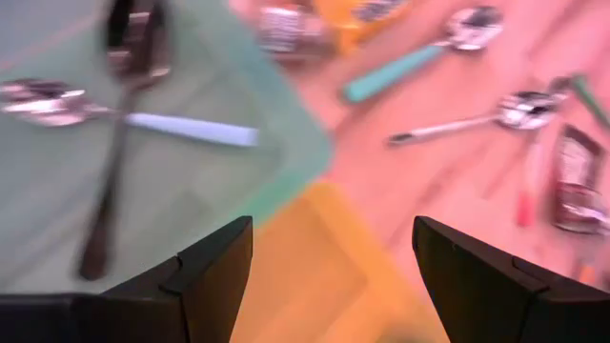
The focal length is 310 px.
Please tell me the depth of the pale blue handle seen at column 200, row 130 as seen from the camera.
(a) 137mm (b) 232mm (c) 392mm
b
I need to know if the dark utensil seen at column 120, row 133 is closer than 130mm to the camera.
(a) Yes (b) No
b
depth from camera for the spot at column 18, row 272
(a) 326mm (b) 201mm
b
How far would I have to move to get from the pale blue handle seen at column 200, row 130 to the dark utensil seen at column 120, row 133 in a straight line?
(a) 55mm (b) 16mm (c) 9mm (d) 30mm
a
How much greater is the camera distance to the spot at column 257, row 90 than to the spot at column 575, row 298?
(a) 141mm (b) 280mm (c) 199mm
c
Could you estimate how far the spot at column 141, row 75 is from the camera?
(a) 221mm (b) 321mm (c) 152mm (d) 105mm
a
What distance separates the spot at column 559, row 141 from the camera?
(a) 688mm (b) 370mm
b
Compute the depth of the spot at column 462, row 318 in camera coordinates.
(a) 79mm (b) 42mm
a
